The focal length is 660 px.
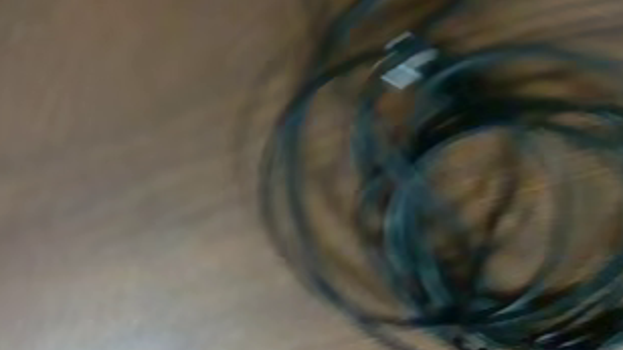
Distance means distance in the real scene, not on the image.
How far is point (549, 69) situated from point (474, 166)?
0.04 meters

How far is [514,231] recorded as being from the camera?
0.758 ft

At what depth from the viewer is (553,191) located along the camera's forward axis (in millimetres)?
225

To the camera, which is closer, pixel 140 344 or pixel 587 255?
pixel 587 255

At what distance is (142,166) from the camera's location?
0.818 ft

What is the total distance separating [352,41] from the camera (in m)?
0.23

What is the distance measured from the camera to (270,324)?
25.7cm

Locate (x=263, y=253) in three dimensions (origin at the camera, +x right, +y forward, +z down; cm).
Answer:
(-1.7, 25.0, 3.0)

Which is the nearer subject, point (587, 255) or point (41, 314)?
point (587, 255)

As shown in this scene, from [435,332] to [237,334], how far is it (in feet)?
0.25

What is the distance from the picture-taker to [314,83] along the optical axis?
0.759 ft

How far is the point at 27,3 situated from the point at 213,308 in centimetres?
12.3

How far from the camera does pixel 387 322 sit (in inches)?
9.77

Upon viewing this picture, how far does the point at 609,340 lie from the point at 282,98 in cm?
15.3

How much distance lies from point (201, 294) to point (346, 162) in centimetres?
7.7

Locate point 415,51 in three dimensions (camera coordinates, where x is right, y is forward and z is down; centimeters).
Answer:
(3.6, 22.3, -4.1)

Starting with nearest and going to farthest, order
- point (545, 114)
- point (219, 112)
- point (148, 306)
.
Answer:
point (545, 114) → point (219, 112) → point (148, 306)

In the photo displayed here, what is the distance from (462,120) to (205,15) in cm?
9.3

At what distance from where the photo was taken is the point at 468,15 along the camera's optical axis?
217 millimetres

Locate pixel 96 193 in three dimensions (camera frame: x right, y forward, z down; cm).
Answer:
(-7.7, 25.5, 0.7)

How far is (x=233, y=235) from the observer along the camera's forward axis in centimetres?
25.0

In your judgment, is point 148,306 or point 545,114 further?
point 148,306

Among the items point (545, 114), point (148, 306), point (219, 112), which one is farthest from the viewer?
point (148, 306)
